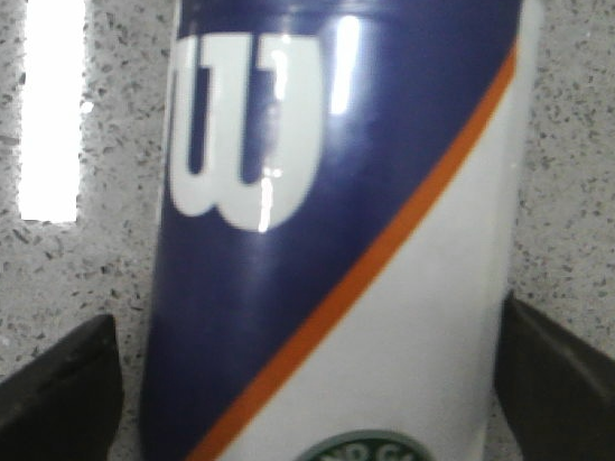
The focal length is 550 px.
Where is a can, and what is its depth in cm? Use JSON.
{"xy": [352, 75], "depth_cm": 8.4}
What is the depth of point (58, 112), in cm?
13.8
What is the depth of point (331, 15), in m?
0.083
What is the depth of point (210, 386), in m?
0.093
